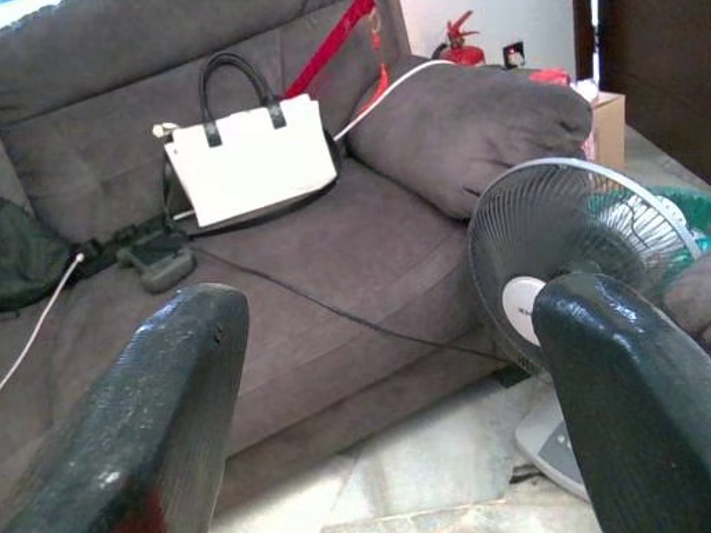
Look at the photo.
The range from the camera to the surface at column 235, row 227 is 100.3 cm.
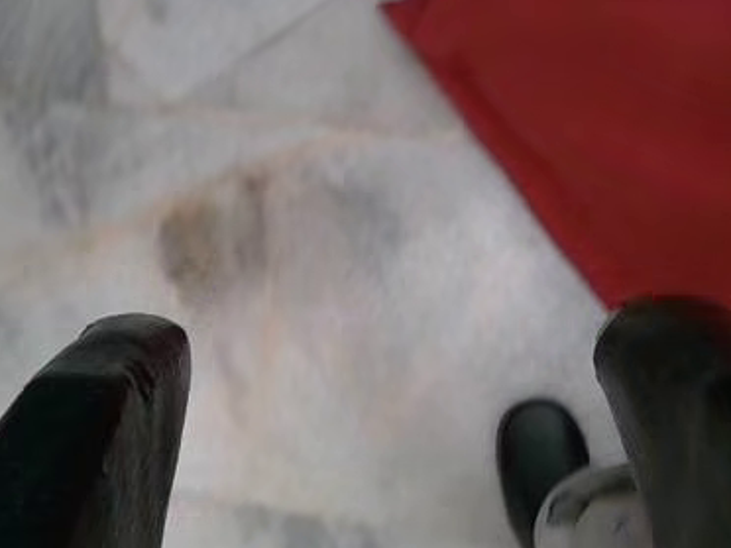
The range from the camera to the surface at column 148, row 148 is 66.3 cm.
